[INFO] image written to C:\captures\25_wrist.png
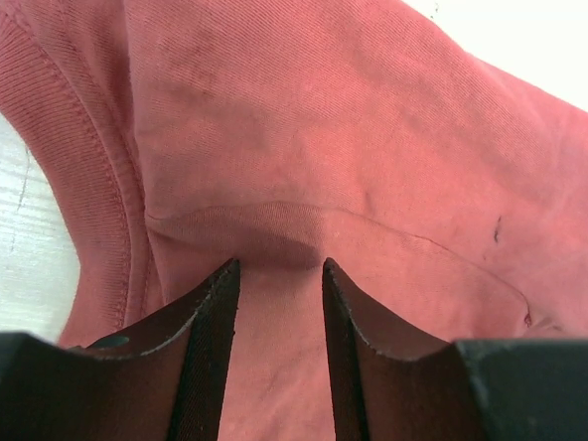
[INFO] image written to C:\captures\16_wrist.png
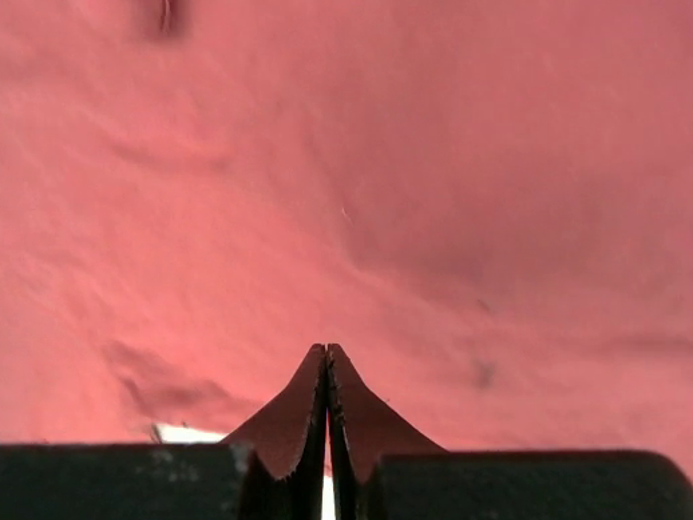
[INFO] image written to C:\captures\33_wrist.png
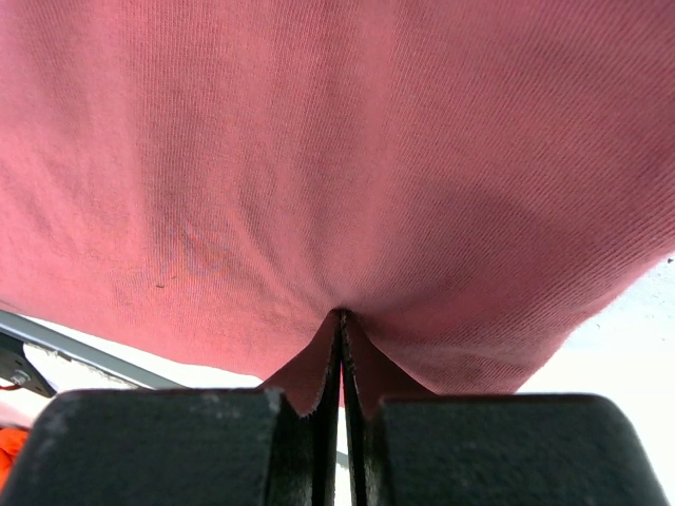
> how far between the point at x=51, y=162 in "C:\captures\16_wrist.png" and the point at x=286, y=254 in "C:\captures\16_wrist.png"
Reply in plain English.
Just about 0.093m.
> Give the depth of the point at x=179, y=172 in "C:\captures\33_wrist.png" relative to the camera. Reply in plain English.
Looks like 0.129m.
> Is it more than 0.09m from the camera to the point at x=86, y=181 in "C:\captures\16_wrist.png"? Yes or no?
yes
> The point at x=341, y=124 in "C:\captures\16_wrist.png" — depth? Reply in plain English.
It's 0.147m away.
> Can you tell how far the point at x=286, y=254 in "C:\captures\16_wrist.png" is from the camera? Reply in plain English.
Roughly 0.177m from the viewpoint.
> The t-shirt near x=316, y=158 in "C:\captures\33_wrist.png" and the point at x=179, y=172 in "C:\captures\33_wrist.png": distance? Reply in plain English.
Approximately 0.049m.
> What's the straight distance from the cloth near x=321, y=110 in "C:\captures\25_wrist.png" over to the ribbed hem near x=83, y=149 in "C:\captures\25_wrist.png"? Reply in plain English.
~0.075m
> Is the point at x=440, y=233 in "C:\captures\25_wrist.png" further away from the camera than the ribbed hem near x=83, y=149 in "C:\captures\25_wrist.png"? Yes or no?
yes
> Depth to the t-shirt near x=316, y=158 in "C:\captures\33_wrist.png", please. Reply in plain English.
Roughly 0.109m.
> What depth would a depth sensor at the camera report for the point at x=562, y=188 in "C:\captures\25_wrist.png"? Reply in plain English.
Somewhere near 0.182m.
